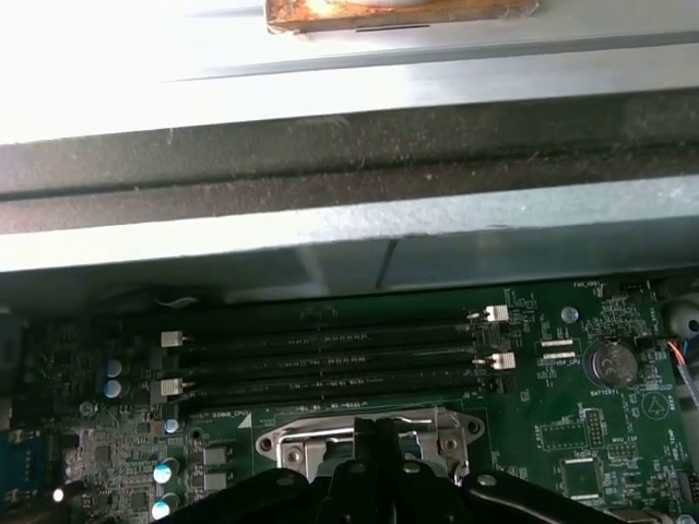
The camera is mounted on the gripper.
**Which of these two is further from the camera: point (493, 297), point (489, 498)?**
point (493, 297)

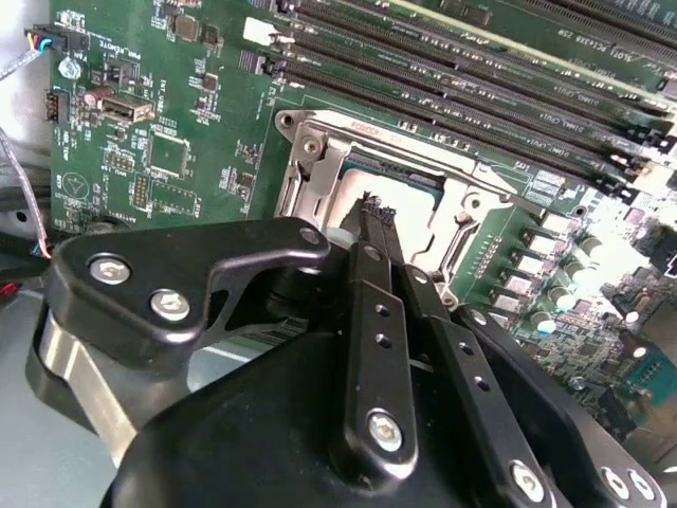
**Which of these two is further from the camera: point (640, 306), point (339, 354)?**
point (640, 306)

